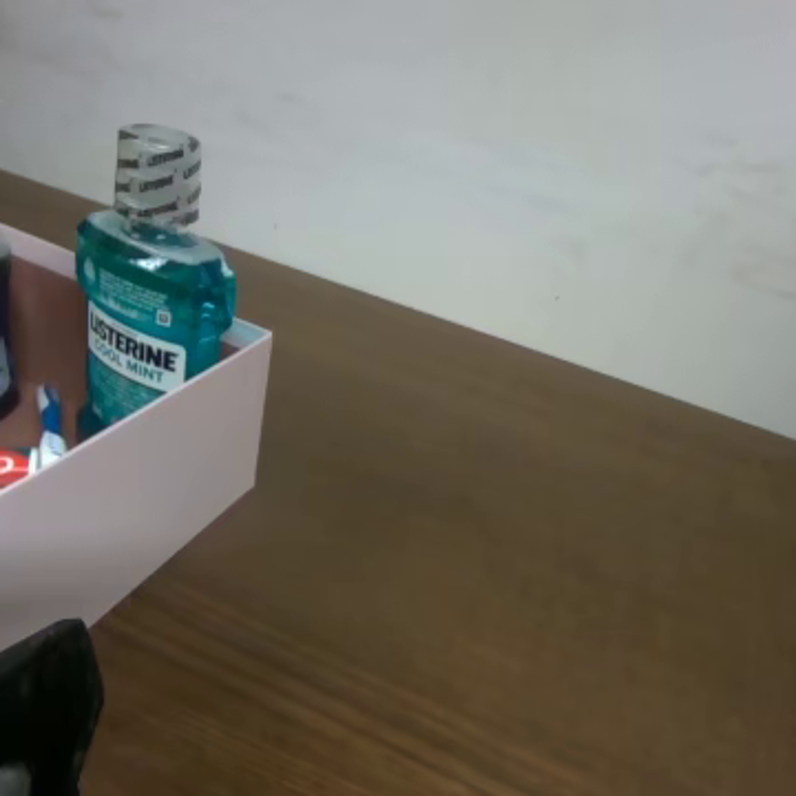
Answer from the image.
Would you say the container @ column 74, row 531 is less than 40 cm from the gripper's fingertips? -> yes
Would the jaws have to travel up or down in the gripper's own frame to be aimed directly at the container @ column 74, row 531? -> down
